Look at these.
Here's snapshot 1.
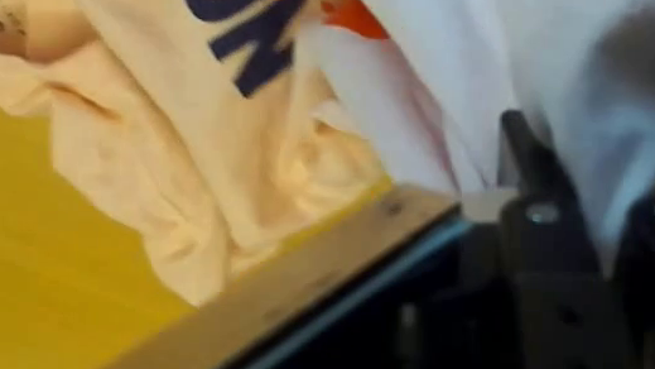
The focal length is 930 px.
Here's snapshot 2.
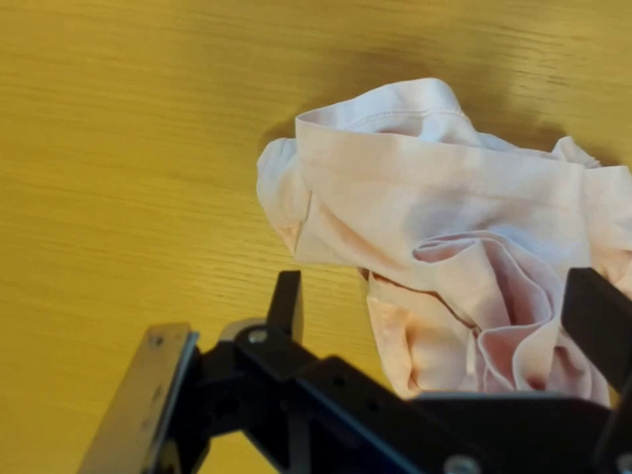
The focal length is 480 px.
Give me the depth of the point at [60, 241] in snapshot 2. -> Maybe 36.5 cm.
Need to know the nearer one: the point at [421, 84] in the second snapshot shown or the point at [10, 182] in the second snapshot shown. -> Should be the point at [421, 84] in the second snapshot shown.
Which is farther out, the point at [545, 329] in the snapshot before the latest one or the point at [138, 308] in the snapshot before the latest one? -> The point at [138, 308] in the snapshot before the latest one.
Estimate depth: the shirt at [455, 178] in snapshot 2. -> 24.8 cm from the camera.
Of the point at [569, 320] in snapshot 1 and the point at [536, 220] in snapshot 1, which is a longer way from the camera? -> The point at [536, 220] in snapshot 1 lies farther out.
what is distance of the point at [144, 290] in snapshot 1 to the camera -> Looks like 48.7 cm.
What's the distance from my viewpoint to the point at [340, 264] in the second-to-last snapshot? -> Looks like 11.6 cm.
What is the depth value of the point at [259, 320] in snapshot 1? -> Close to 10.6 cm.
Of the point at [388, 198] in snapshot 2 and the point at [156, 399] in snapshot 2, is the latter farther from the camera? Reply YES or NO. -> NO.
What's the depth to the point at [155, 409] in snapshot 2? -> 9.0 cm, roughly.
